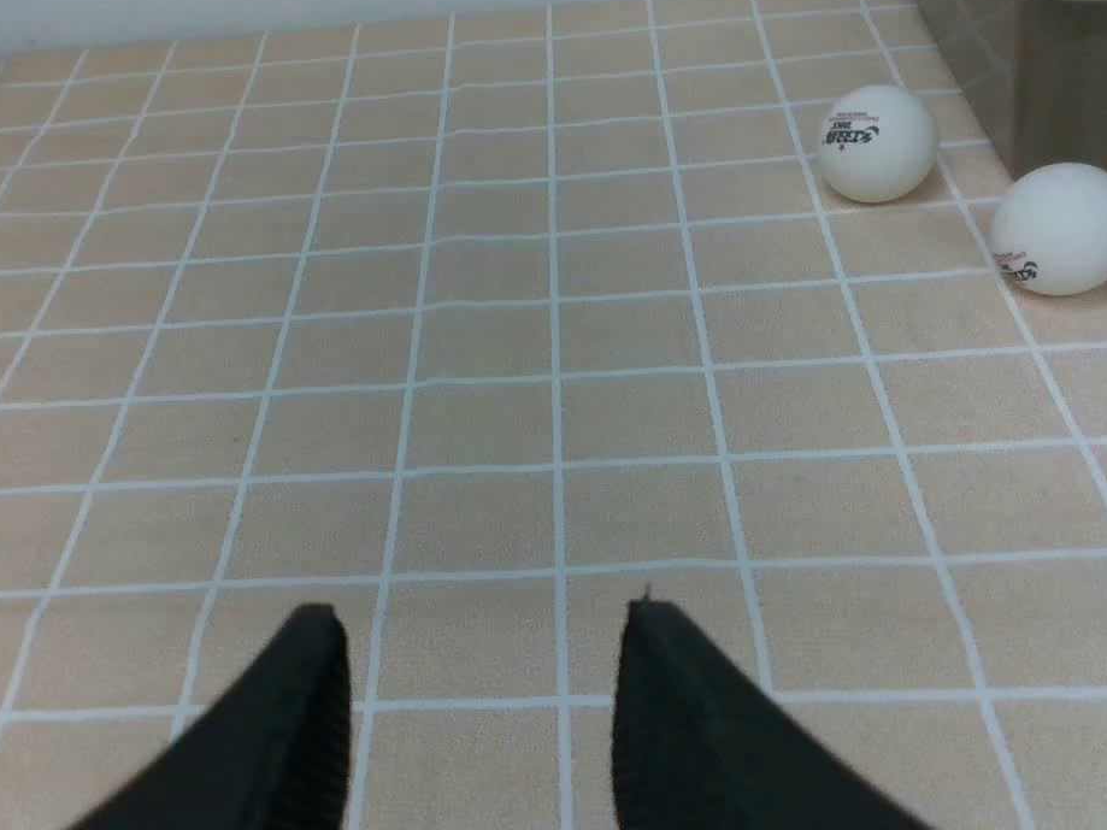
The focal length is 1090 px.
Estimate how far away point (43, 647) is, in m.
0.291
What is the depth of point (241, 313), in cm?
38.9
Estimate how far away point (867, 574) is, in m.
0.279
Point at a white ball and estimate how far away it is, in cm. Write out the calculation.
Position in the image: (1063, 225)
Opposite edges: (1063, 164), (1063, 294)
Apparent size = 294 - 164 = 130 px
True size: about 3.9 cm
Depth = focal length * true size / apparent size = 1090 * 3.9 / 130 = 32.7 cm
